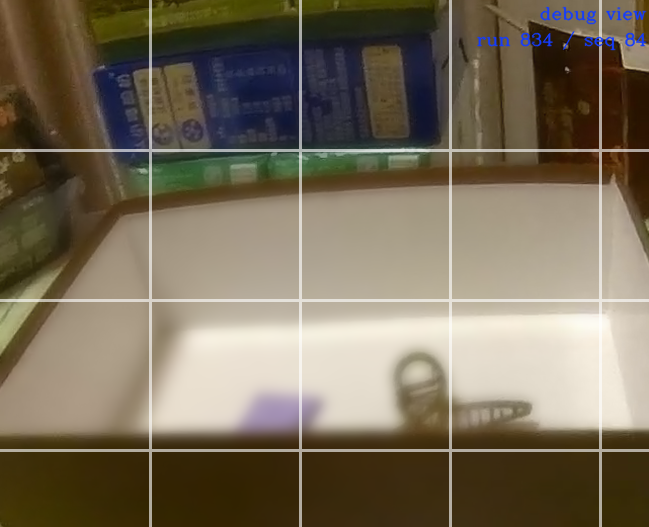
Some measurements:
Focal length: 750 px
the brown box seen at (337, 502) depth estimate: 30.5 centimeters
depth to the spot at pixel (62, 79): 158.5 centimeters
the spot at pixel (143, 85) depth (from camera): 61.4 centimeters
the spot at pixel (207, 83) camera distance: 60.1 centimeters
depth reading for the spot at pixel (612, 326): 50.9 centimeters
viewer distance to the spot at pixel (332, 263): 53.4 centimeters
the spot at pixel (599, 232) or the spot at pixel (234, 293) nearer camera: the spot at pixel (599, 232)
